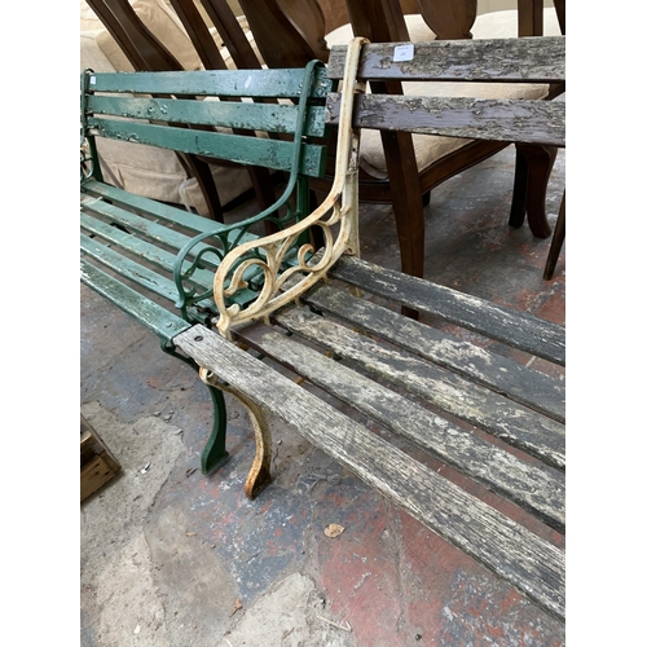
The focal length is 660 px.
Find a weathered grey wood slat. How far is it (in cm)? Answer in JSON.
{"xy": [391, 472], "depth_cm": 117.3}
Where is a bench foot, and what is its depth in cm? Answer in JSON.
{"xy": [259, 432], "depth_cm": 167.5}
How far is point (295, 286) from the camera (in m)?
1.630
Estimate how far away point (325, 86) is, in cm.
163.3
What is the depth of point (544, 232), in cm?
232.7
